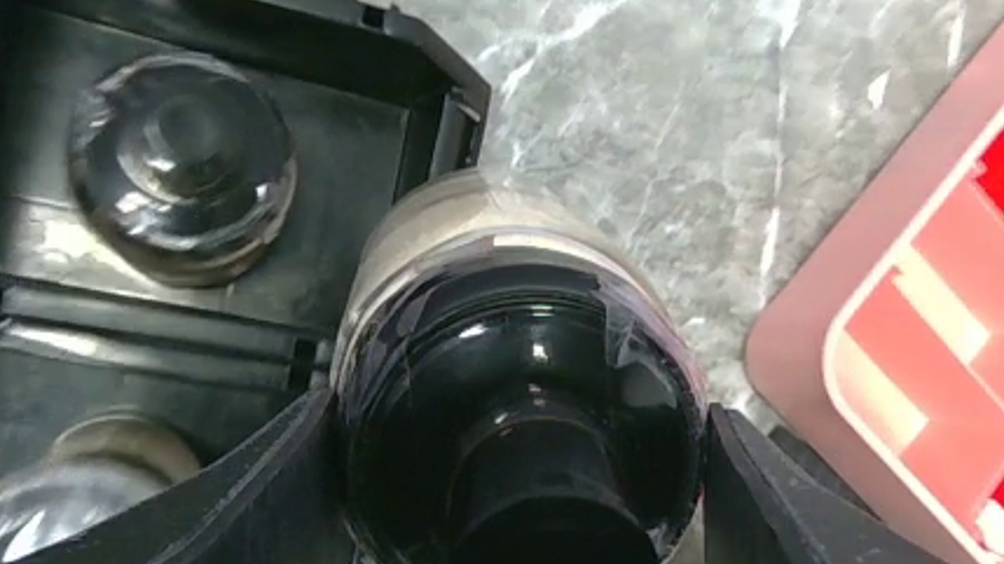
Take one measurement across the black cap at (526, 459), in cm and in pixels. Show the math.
Real size ≈ 5.4 cm
Opposite edges: (349, 371), (678, 535)
Size in pixels = √((678 − 349)² + (535 − 371)²) = 368 px
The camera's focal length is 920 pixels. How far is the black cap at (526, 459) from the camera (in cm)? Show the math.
Depth = focal length × real size / size in pixels = 920 × 5.4 / 368 = 13.5 cm
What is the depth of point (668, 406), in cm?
12.8
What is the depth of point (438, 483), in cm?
12.5
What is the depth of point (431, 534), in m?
0.126
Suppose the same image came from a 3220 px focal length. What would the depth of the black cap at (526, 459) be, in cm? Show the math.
Depth = focal length × real size / size in pixels = 3220 × 5.4 / 368 = 47.2 cm
